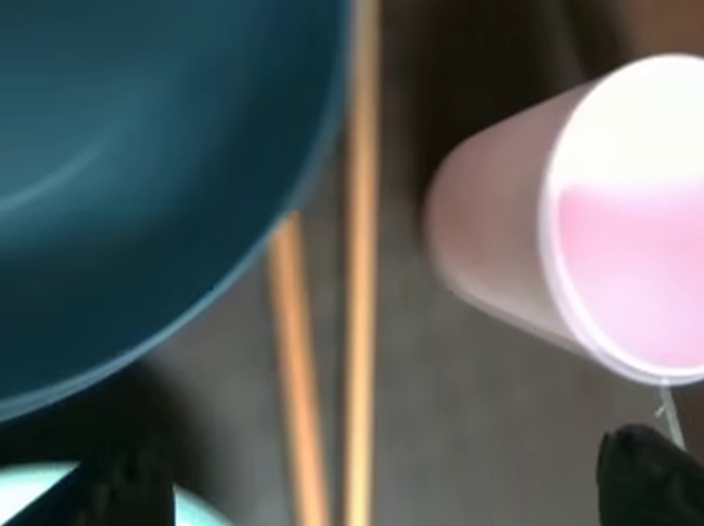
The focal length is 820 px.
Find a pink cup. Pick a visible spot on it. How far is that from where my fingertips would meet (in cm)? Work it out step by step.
Where the fingertips would meet: pixel (370, 470), depth ≈ 9.5 cm
Pink cup: pixel (549, 206), depth ≈ 17.7 cm
Forward = object depth - fingertip depth = 17.7 - 9.5 = 8.2 cm
Right of the fingertips ≈ 3.8 cm
Down from the fingertips ≈ -2.8 cm
Total distance = sqrt(forward^2 + right^2 + down^2) = sqrt(8.2^2 + 3.8^2 + (-2.8)^2) = 9.5 cm
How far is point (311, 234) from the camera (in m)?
0.24
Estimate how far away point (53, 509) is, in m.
0.07
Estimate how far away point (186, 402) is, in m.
0.23
